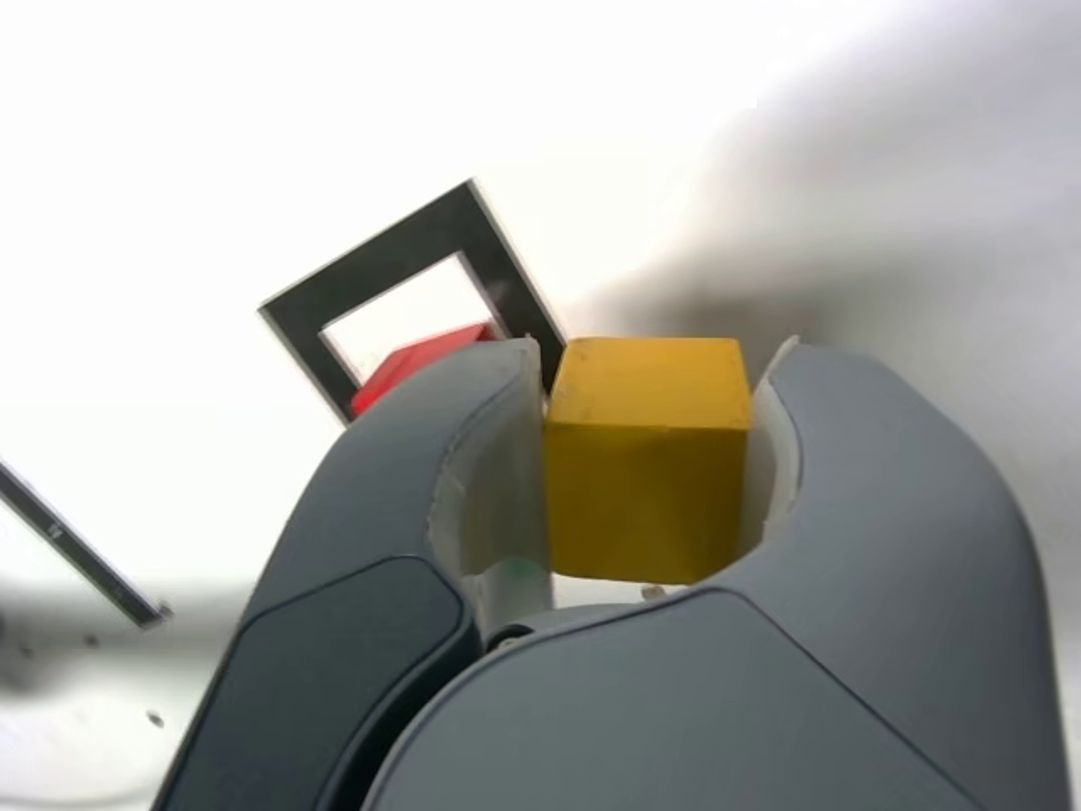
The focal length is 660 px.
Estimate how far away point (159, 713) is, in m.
0.39
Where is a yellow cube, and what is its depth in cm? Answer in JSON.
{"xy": [647, 426], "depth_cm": 12.1}
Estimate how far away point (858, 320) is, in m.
0.21
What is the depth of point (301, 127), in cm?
21.0
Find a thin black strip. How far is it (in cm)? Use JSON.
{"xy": [24, 502], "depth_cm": 31.6}
